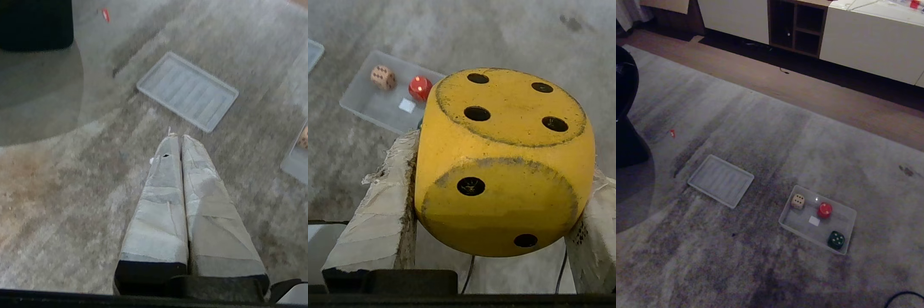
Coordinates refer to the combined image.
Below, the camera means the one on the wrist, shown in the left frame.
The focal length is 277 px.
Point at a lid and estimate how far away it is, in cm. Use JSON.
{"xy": [187, 91], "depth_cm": 86.5}
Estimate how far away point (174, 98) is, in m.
0.852
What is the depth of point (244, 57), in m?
0.945
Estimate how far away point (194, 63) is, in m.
0.921
